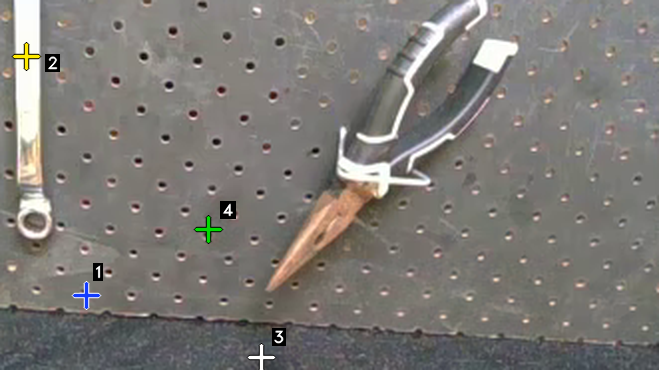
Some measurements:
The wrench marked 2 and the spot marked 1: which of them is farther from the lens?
the spot marked 1
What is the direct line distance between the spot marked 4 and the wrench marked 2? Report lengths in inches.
5.0 inches
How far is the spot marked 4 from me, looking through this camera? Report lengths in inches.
13.8 inches
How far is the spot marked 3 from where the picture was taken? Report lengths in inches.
13.8 inches
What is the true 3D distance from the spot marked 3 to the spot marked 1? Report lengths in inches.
4.1 inches
